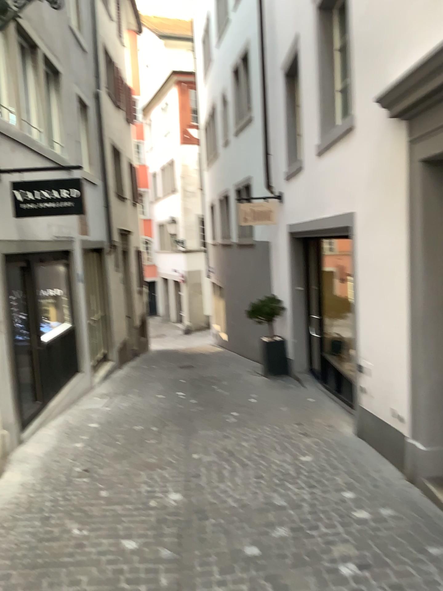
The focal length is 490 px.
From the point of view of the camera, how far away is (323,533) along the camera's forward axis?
122 inches

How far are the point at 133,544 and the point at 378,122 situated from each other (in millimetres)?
3616

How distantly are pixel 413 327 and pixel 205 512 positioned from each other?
201 cm

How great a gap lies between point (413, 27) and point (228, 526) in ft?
11.7

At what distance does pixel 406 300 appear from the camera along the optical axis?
12.2ft

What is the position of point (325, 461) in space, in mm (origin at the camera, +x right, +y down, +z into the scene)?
(902, 1471, 4328)

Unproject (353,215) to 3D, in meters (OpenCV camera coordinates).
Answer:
(1.22, -0.74, 4.63)

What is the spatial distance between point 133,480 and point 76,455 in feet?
3.17

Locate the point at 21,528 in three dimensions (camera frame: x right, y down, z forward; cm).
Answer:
(-137, 160, 336)

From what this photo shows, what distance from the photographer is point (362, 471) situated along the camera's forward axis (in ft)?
13.3

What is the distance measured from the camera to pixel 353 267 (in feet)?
15.8

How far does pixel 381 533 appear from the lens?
3059mm

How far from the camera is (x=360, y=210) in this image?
4457 mm

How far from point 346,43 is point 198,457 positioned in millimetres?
4110

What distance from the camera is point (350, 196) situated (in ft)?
15.3

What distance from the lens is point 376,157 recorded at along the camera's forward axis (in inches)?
161

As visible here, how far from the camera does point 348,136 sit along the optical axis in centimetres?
463

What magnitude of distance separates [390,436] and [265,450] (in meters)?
1.17
